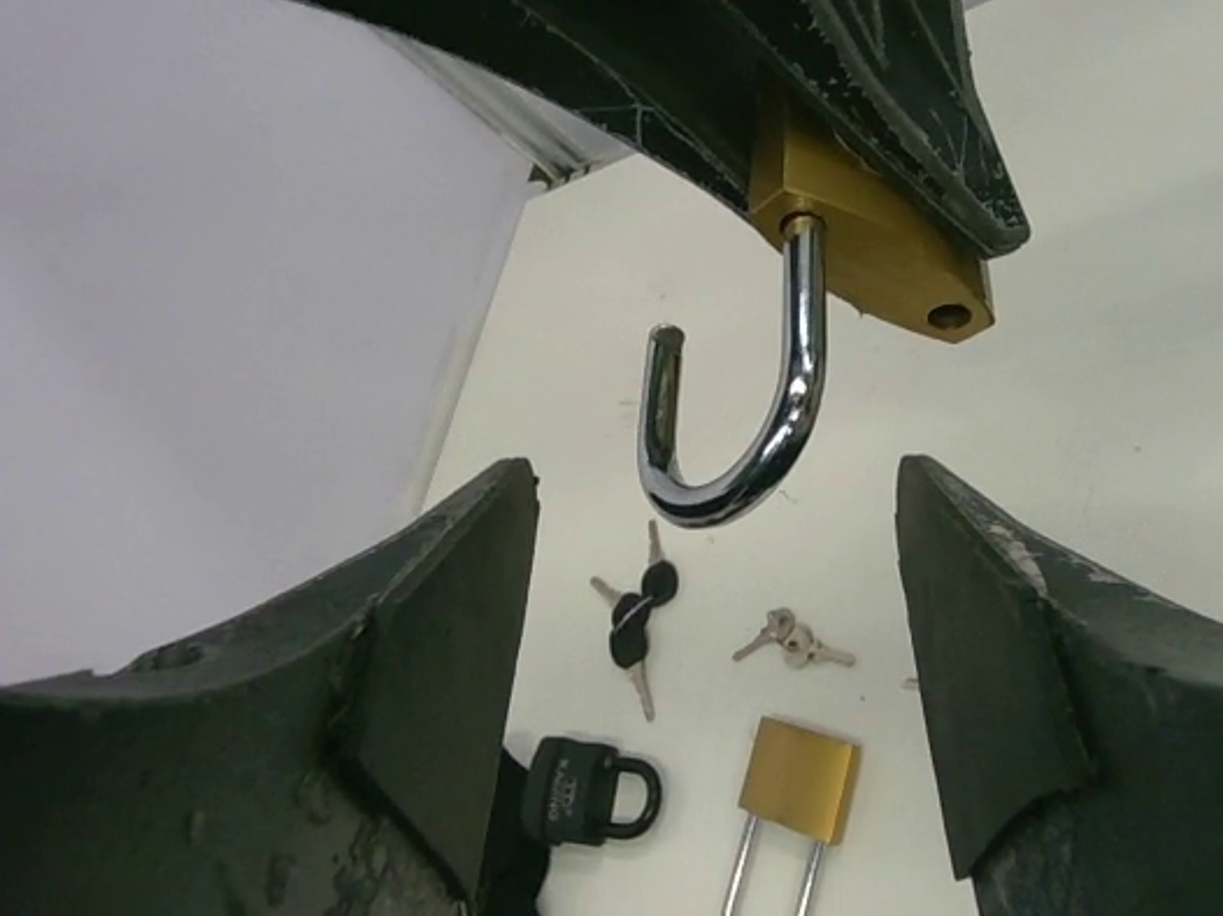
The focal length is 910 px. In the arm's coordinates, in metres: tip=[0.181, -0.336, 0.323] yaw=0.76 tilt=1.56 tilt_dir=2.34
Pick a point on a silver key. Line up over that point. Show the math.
Silver key: at (777, 619)
Spot straight below the gripper: (713, 473)
Offset right in the image ≈ -0.196 m, ignoring height (the point only appears right of the landing spot because of the viewpoint)
Offset up in the image ≈ 0.120 m, ignoring height (the point only appears below the landing spot because of the viewpoint)
Image right, in the arm's axes = (cos(yaw), sin(yaw)) = (cos(0.76), sin(0.76)) = (0.725, 0.689)
Image up, in the arm's axes = (-sin(yaw), cos(yaw)) = (-0.689, 0.725)
Move = offset right × image right + offset up × image up = -0.196 × (0.725, 0.689) + 0.120 × (-0.689, 0.725) = (-0.225, -0.048) m
Goal = tip + move = (0.181, -0.336) + (-0.225, -0.048) = (-0.044, -0.384) m
Distance to move = √((-0.225)² + (-0.048)²) = 0.230 m
Lined up to begin with (within 0.02 m)? 0.230 ≥ 0.02, so no
